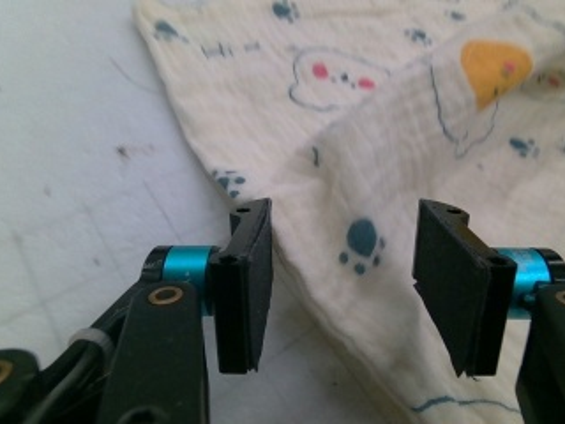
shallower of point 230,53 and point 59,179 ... point 59,179
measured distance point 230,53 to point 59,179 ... 3.9 inches
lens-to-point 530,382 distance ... 2.5 inches
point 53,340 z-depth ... 4.1 inches
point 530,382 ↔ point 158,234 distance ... 4.2 inches
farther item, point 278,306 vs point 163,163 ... point 163,163
